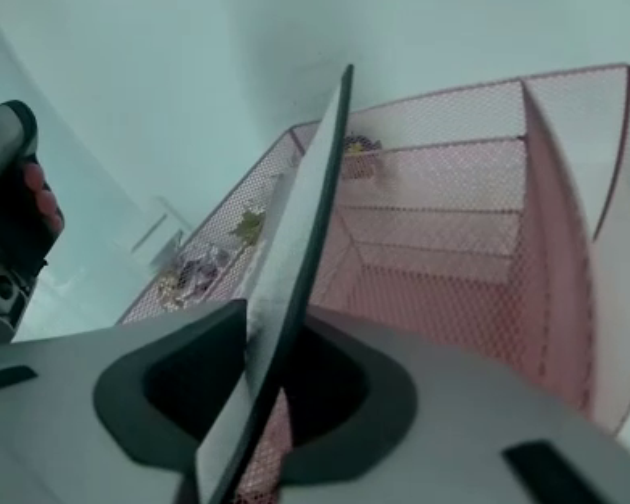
depth of the surface at (108, 148)
(Unit: inches) No need to be exact. Just the number.

31

I'd like to know which is nearer the camera: the surface at (152, 23) or the surface at (47, 150).

surface at (152, 23)

Tell me by how much the surface at (194, 42) is farther from the camera than the surface at (208, 20). (Unit: inches) No need to be exact. Just the number.

2

what's the real distance the surface at (108, 148) to the surface at (258, 13)
(Unit: inches) No need to be exact. Just the number.

39

camera to the surface at (258, 13) distance pls
(Unit: inches) No need to be exact. Just the number.

12

How far is it from the surface at (50, 23) over to the surface at (194, 42) (inches)? No need to be exact. Just the number.

32

Compute the depth of the surface at (50, 23) in camera coordinates. (Unit: inches) No need to be exact. Just the number.

12

